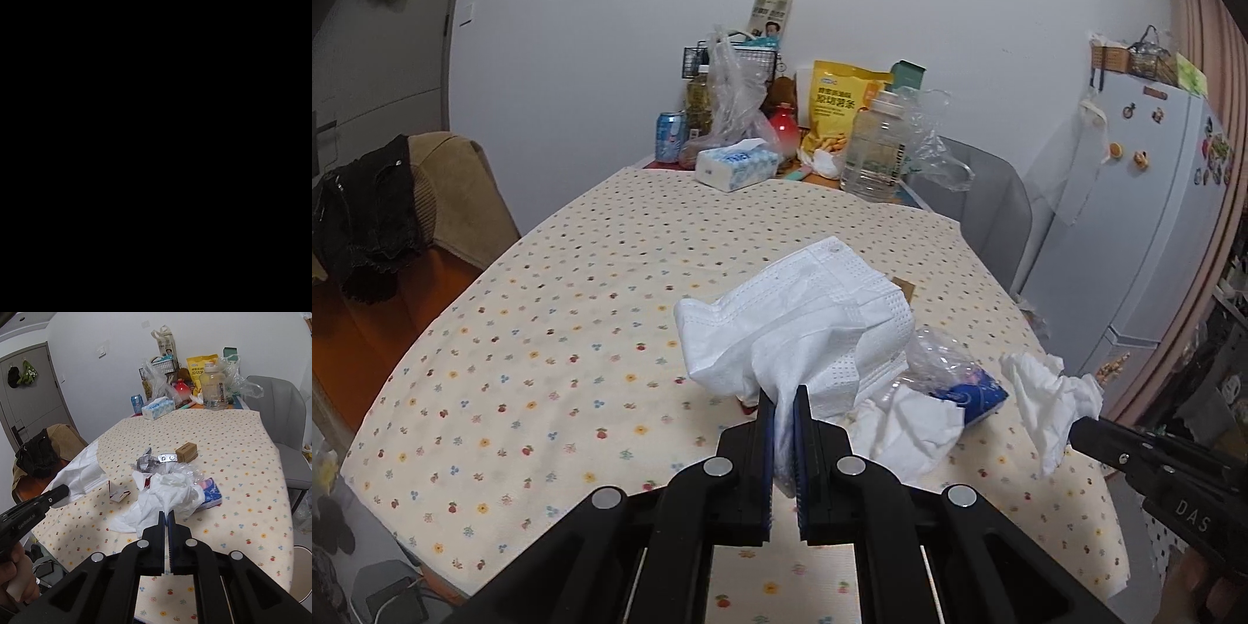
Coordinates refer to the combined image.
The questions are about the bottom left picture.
**Question:** Which lies at the greater depth: the grey chair at (282, 427) or the worktop at (248, 460)? Return JSON.
**Answer:** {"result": "grey chair"}

**Question:** what's the real distance the grey chair at (282, 427) to the worktop at (248, 460)
Use cm. Return JSON.
**Answer:** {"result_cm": 81.7}

**Question:** Which is nearer to the camera, would you say: the point at (140, 488) or the point at (234, 535)? Return JSON.
**Answer:** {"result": "point at (234, 535)"}

**Question:** I want the one farther from the camera, the point at (260, 444) or the point at (46, 468). Return JSON.
**Answer:** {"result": "point at (46, 468)"}

**Question:** camera to the point at (215, 366) distance pls
Use cm. Return JSON.
**Answer:** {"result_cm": 49.4}

